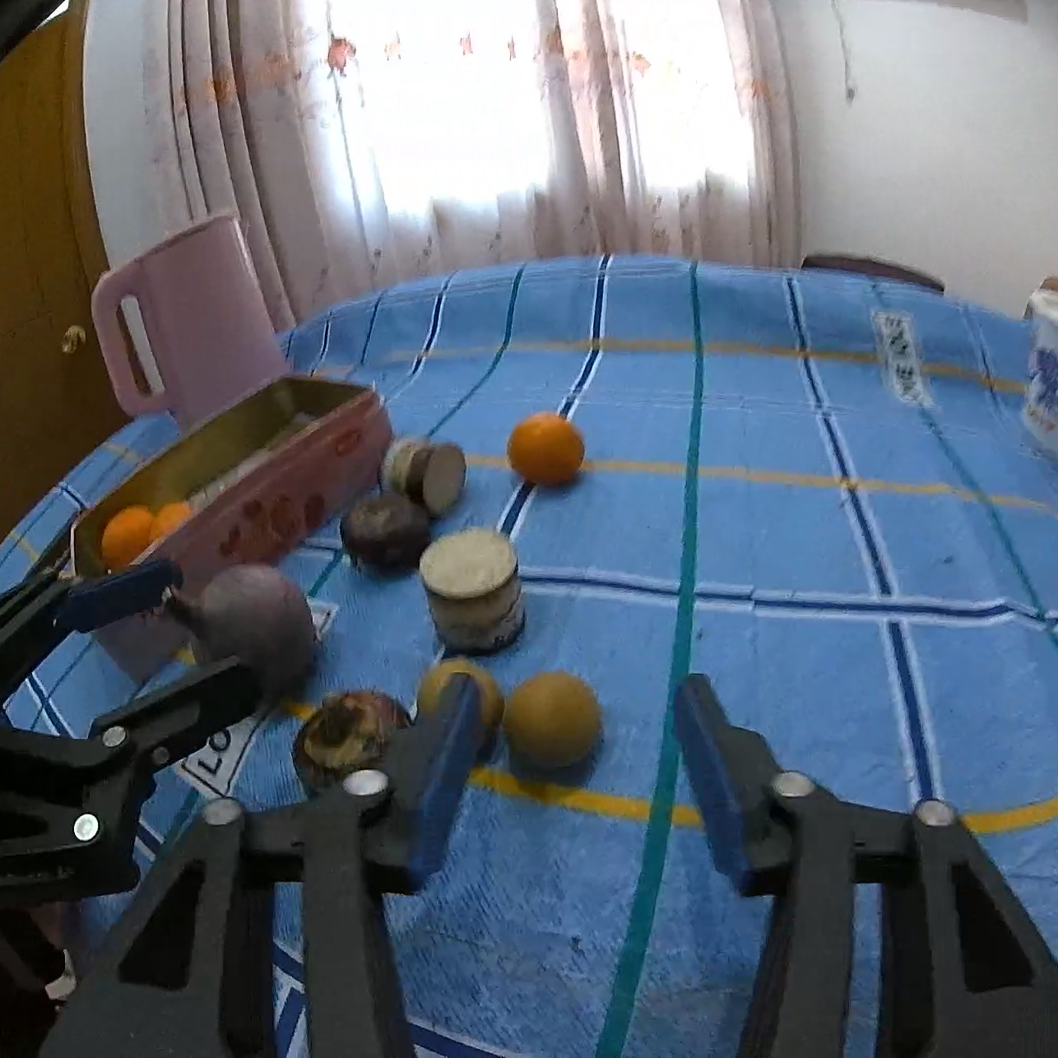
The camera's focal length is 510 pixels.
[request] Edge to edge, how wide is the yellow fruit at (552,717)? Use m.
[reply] ~0.025 m
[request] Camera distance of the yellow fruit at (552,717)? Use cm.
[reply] ~12.4 cm
